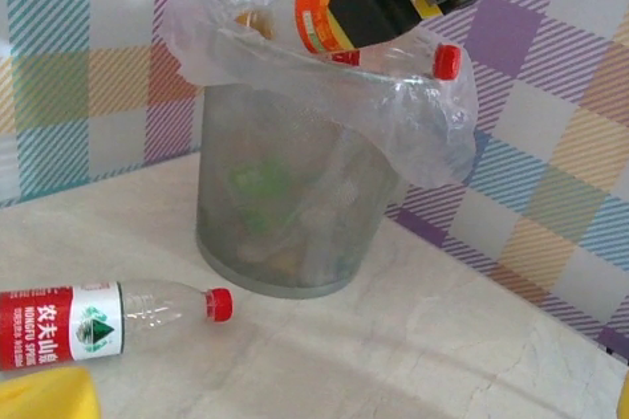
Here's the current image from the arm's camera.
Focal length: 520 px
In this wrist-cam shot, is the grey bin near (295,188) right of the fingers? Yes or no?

No

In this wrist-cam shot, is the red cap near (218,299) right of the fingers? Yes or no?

No

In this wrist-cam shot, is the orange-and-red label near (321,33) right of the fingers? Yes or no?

No

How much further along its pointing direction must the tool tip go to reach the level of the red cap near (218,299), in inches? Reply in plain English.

The remaining forward travel before the fingers are even with the red cap near (218,299) is 13.3 in.

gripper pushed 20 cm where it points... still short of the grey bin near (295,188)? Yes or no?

Yes

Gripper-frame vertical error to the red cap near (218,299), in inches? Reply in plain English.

The up/down offset of the red cap near (218,299) from the tool axis, in the gripper frame, is 9.2 in down.

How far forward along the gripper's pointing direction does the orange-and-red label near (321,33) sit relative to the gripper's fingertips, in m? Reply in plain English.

The gripper's remaining advance to be level with the orange-and-red label near (321,33) is 0.357 m.

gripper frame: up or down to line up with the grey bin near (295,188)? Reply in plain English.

For pointing at the grey bin near (295,188), the required vertical shift in the gripper frame is down.

